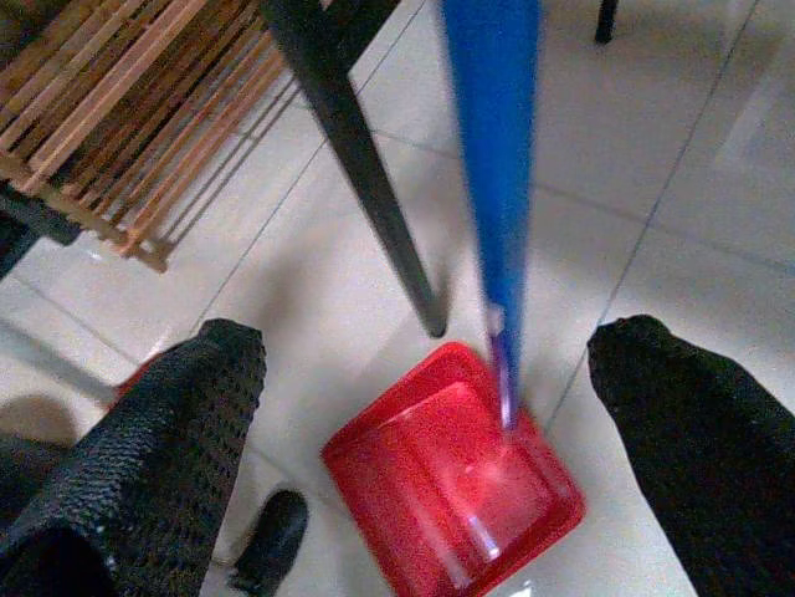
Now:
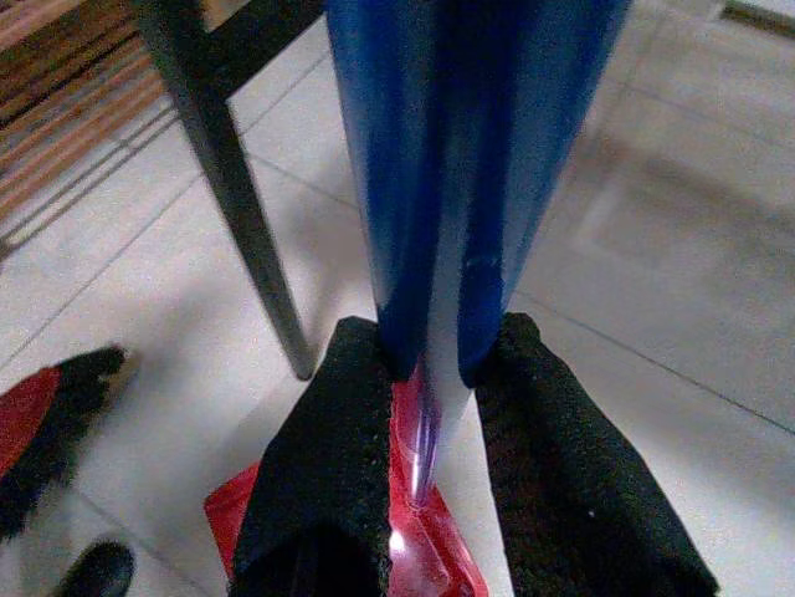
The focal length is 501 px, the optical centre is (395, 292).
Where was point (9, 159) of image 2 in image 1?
[158, 169]
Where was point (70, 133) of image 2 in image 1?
[203, 134]
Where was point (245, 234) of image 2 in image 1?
[371, 198]
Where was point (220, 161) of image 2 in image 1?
[343, 129]
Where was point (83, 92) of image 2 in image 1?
[208, 95]
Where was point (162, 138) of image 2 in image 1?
[278, 124]
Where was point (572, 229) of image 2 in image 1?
[713, 147]
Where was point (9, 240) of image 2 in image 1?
[169, 238]
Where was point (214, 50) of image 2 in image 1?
[327, 21]
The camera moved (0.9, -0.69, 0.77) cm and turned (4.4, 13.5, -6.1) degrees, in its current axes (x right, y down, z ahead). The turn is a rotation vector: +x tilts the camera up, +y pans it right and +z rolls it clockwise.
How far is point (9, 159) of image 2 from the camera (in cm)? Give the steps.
In image 1: (158, 169)
Lens distortion: small
With the camera's turn undone = (158, 169) rotated by (-4.4, -13.5, 6.1) degrees = (15, 159)
Shift in x = 15 - 9 = 6 px, too small to triangulate
Depth ≈ 76.3 cm
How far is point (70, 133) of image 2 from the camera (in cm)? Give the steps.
In image 1: (203, 134)
Lens distortion: small
With the camera's turn undone = (203, 134) rotated by (-4.4, -13.5, 6.1) degrees = (77, 131)
Shift in x = 77 - 70 = 7 px, too small to triangulate
Depth ≈ 79.2 cm
